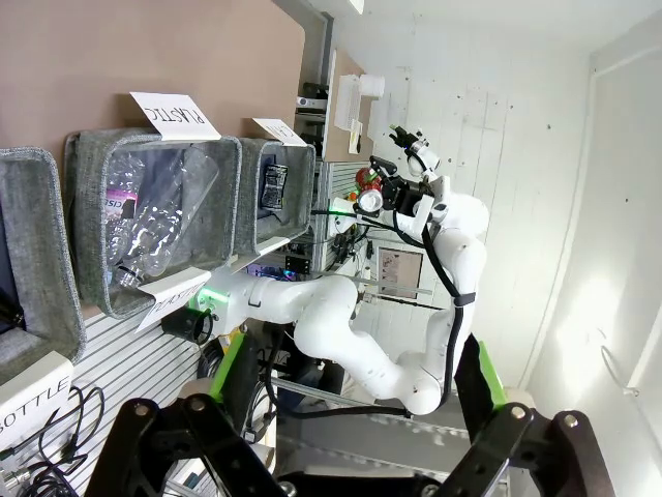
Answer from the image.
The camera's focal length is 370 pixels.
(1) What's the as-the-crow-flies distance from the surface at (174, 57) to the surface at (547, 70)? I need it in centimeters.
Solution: 276.2
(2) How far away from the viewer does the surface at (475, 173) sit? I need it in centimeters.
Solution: 265.0
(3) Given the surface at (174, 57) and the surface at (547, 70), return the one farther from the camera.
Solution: surface at (547, 70)
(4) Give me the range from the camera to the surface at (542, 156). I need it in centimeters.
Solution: 244.2
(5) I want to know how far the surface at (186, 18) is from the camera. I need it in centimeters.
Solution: 50.2
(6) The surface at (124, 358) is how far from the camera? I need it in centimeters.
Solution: 70.7
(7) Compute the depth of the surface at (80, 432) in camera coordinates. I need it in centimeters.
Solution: 57.3
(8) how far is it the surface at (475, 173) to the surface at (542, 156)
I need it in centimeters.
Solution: 55.0
